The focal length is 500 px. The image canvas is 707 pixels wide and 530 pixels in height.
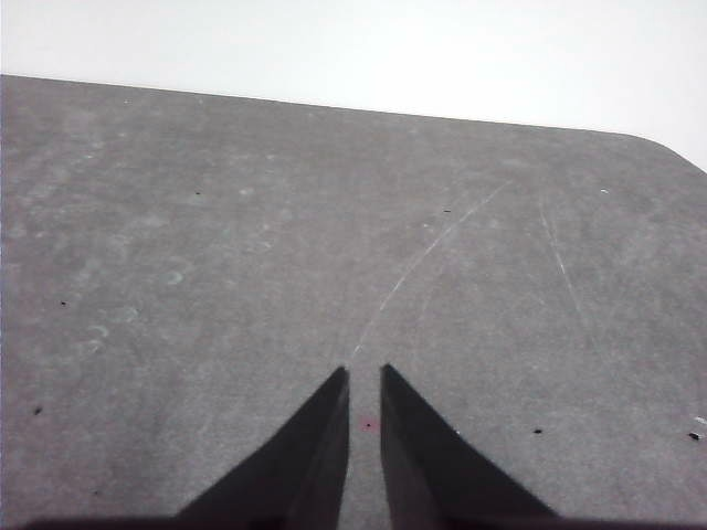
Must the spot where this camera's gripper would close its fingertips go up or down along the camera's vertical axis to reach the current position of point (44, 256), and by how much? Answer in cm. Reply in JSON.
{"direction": "up", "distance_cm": 3.4}

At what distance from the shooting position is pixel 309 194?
0.462m

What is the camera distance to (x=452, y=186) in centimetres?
51.9

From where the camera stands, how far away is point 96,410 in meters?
0.243

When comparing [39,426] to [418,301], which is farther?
[418,301]

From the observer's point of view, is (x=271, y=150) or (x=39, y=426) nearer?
(x=39, y=426)

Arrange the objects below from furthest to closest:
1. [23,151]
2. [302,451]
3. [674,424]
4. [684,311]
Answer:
1. [23,151]
2. [684,311]
3. [674,424]
4. [302,451]

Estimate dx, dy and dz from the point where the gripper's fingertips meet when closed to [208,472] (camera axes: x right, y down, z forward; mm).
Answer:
(-70, 64, 101)

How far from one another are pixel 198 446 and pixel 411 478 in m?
0.181

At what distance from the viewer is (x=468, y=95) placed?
0.675 metres

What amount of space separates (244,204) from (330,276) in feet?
0.403

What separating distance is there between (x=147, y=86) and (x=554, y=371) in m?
0.609

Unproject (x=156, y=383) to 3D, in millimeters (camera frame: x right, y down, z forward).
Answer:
(-108, 63, 261)

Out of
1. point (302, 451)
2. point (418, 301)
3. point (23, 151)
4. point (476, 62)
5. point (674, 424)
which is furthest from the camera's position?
point (476, 62)

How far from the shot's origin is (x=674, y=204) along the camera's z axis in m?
0.551

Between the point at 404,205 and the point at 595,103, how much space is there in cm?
39.0

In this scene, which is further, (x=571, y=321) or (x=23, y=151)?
(x=23, y=151)

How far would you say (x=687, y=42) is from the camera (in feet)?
2.095

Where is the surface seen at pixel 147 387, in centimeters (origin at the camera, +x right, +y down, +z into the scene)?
(-11.1, 6.4, 25.9)

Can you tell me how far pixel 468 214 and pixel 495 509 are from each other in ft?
1.372

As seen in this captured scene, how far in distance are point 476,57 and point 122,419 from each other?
59.2 cm

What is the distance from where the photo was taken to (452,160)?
1.909 ft

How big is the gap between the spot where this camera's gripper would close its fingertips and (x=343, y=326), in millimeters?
193

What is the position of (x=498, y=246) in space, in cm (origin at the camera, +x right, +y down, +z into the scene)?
(11.6, -1.4, 42.5)

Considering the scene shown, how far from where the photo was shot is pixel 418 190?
1.643 ft

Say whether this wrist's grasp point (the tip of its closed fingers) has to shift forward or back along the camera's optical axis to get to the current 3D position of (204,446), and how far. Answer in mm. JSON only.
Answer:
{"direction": "forward", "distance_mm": 111}

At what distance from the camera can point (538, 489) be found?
23.7 centimetres
